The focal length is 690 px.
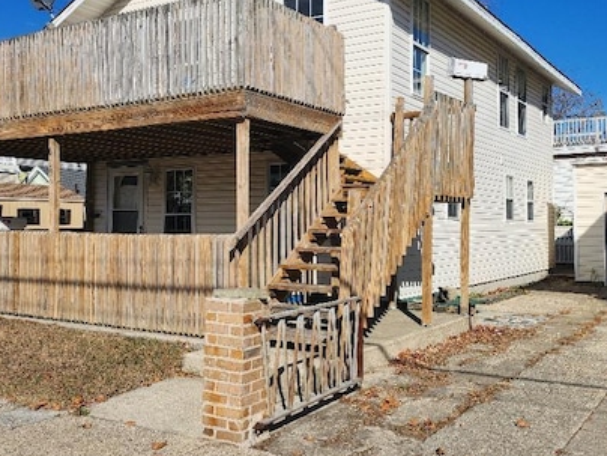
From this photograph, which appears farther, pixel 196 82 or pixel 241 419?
pixel 196 82

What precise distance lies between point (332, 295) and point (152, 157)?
22.8 feet

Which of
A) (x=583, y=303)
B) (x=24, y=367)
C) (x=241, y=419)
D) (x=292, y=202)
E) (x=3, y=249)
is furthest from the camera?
(x=583, y=303)

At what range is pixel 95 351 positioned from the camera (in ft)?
29.0

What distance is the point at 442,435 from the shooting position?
5.67 meters

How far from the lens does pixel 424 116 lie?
976cm

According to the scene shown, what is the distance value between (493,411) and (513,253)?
11.4 m

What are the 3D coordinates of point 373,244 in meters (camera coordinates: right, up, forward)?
(0.84, -0.19, 8.28)

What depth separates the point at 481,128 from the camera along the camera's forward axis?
15.0m

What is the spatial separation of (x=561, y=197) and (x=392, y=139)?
18.9 metres

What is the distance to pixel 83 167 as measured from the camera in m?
32.2

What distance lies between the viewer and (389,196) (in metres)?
8.70

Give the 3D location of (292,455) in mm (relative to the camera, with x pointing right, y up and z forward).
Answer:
(-81, -1664, 5193)

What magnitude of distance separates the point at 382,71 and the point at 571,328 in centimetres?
513

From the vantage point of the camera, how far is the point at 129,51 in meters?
9.91

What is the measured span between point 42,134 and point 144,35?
2623mm

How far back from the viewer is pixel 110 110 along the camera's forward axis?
10.1 metres

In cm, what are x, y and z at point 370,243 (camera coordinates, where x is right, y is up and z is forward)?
(79, -17, 820)

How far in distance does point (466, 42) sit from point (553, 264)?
9.51 m

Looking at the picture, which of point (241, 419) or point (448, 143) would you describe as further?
point (448, 143)

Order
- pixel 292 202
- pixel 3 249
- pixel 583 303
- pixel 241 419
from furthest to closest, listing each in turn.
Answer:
pixel 583 303, pixel 3 249, pixel 292 202, pixel 241 419

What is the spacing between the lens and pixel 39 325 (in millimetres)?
10679

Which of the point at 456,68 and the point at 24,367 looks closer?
the point at 24,367
